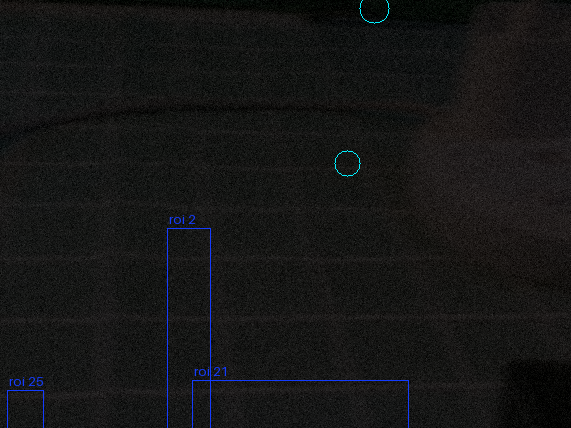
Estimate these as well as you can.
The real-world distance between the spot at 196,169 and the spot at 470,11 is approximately 308 mm.
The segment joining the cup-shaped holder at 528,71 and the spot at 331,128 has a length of 120 mm.
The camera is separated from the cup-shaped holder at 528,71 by 395 mm.
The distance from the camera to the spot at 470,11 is 620 mm.
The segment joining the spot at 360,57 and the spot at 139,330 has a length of 304 mm.
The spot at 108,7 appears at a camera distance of 577 mm.
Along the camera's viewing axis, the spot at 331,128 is 469 mm out.
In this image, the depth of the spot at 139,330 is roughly 317 mm.
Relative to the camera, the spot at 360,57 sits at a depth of 553 mm.
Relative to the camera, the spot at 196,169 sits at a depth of 416 mm.
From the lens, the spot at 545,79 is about 399 mm away.
